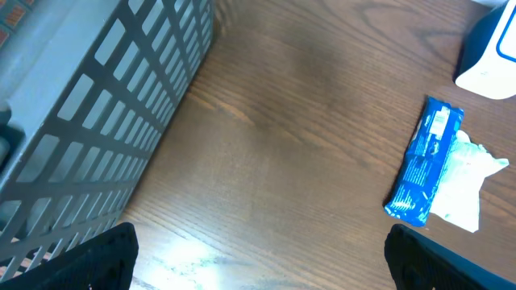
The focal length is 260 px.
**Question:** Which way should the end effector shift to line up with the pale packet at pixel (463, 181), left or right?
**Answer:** right

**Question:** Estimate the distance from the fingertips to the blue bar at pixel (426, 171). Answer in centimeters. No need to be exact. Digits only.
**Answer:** 36

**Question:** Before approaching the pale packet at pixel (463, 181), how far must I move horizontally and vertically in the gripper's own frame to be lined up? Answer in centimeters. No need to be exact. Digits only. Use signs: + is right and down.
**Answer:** [29, 14]

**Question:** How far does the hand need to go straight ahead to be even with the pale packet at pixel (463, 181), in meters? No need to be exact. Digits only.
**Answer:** 0.24

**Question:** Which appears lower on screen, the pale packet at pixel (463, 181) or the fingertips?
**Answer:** the fingertips

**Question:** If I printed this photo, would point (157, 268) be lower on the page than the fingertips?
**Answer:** yes

